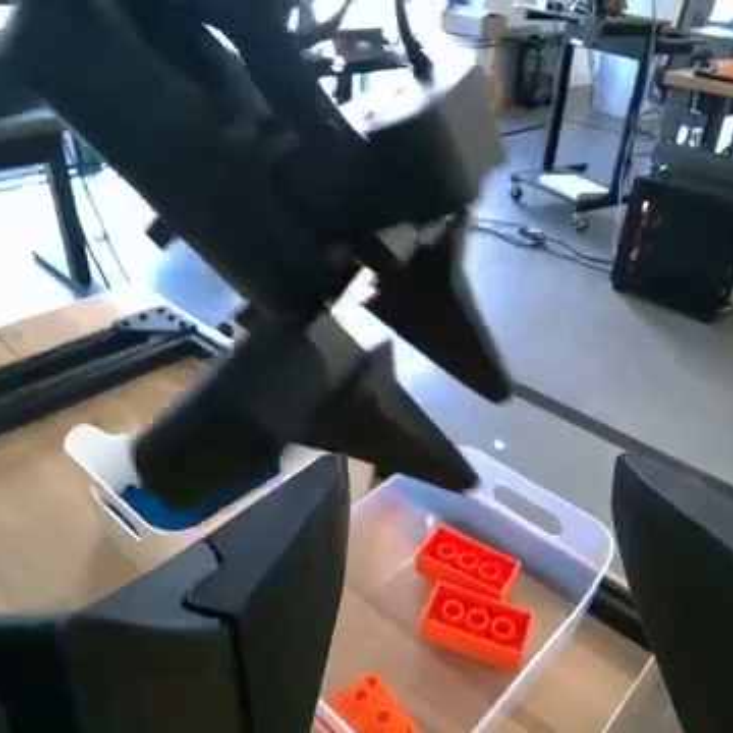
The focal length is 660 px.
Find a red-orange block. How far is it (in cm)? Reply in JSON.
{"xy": [465, 562], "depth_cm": 46.0}
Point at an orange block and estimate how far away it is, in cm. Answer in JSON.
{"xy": [365, 703], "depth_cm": 36.0}
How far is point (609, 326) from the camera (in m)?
2.693
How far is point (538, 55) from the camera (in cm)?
558.2
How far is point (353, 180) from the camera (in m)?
0.220
